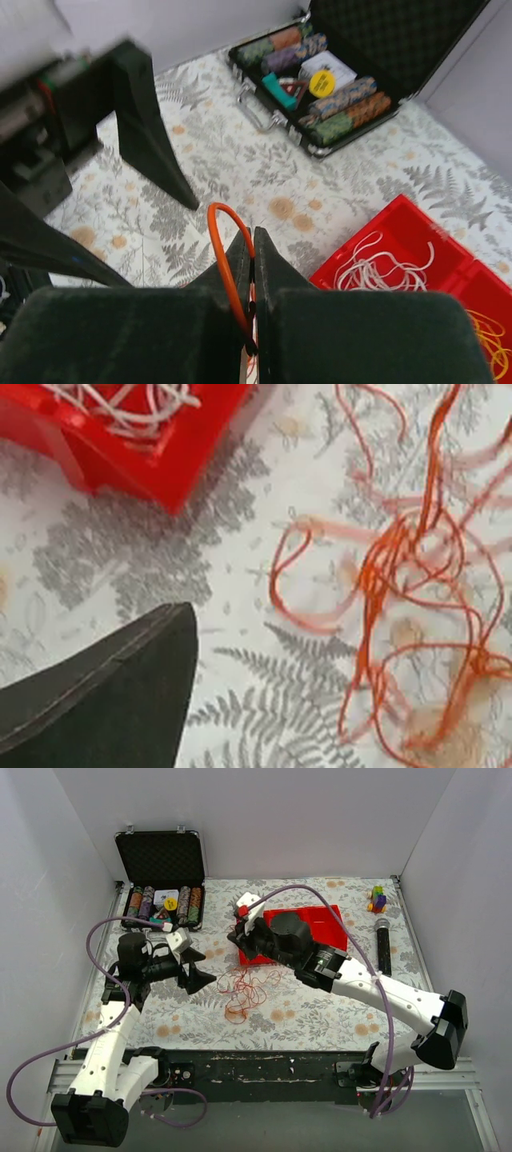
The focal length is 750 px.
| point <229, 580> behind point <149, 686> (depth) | 26.1 centimetres |
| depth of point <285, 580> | 38.9 centimetres |
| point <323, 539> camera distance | 39.7 centimetres |
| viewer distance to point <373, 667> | 37.1 centimetres |
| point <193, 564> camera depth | 39.4 centimetres |
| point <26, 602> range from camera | 39.0 centimetres |
